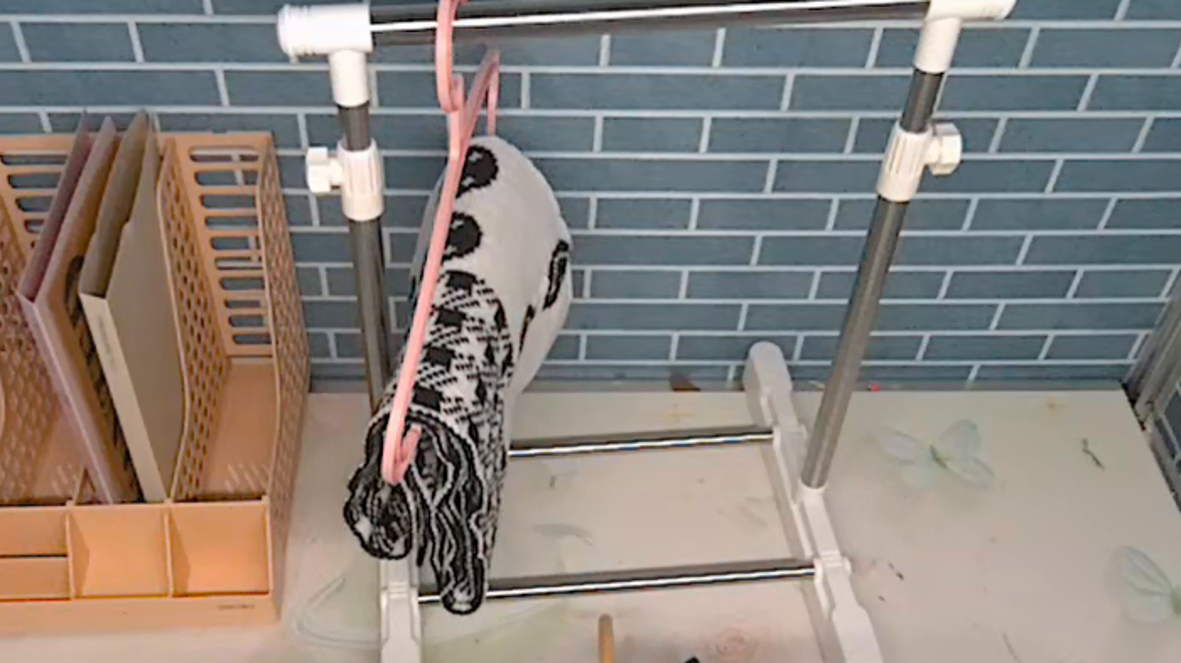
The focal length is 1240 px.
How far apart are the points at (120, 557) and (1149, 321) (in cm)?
100.1
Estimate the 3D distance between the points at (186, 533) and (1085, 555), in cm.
79.5
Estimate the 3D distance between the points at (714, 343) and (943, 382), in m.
0.24
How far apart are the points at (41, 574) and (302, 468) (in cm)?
25.4
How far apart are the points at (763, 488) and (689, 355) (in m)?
0.17
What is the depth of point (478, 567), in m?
0.91
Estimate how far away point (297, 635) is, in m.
1.05
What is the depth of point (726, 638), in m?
1.05
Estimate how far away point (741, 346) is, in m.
1.23
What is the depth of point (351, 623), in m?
1.06
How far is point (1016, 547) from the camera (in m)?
1.13
